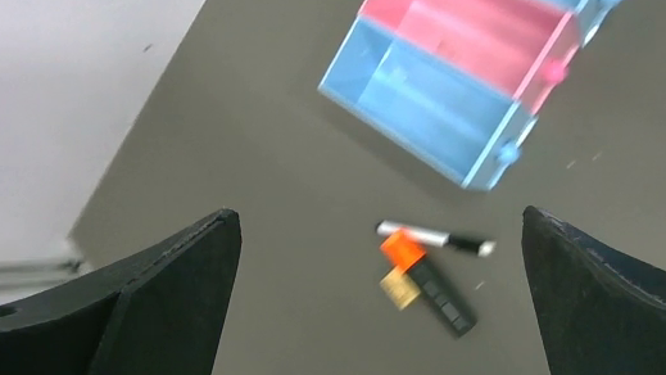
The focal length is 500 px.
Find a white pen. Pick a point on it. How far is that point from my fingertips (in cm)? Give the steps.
Where the fingertips would meet: pixel (378, 221), depth ~ 14.9 cm
White pen: pixel (429, 238), depth ~ 45.7 cm
Ahead = object depth - fingertip depth = 45.7 - 14.9 = 30.8 cm
Right of the fingertips ~ 4.8 cm
Down from the fingertips ~ 5.5 cm
Total distance = sqrt(ahead**2 + right**2 + down**2) = sqrt(30.8**2 + 4.8**2 + 5.5**2) = 31.7 cm
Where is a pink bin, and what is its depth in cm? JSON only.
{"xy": [503, 36], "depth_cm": 45.6}
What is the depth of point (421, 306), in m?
0.459
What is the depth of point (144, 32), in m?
0.598
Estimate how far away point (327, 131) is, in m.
0.529
